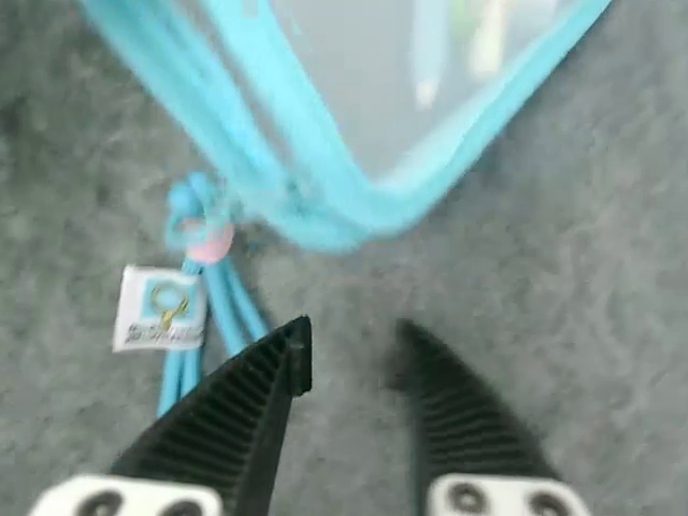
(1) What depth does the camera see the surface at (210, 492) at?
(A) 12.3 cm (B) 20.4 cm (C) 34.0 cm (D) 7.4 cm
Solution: (D) 7.4 cm
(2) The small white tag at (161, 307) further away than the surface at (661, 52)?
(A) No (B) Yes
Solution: (A) No
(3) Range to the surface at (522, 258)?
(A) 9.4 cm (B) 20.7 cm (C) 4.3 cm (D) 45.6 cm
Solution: (B) 20.7 cm
